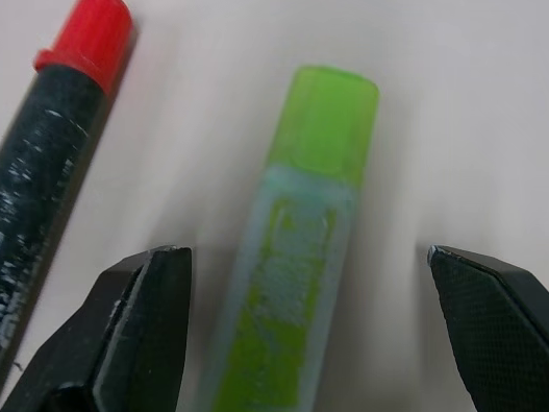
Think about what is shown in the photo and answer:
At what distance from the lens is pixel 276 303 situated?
0.272 ft

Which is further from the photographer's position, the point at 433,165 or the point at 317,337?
the point at 433,165

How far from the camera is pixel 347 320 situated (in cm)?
9.8

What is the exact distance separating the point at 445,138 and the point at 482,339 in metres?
0.063

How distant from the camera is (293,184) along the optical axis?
0.304 feet

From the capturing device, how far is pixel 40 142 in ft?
0.313

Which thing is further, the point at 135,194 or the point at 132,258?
the point at 135,194

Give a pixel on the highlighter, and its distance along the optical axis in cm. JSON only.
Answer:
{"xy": [301, 281], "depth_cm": 8.5}

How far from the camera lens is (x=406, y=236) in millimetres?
107

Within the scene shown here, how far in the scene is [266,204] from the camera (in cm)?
9.2

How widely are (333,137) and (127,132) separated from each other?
2.27 inches

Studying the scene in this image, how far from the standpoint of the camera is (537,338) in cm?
6.2

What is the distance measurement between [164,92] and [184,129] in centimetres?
1.5

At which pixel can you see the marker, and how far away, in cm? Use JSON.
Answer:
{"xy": [20, 206], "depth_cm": 9.0}

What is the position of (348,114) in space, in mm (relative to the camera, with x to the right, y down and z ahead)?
(18, -22, 101)

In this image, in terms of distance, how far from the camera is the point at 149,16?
131 millimetres

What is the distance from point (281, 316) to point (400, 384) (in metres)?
0.035

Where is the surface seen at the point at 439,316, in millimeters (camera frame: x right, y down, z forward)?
(40, 27, 100)
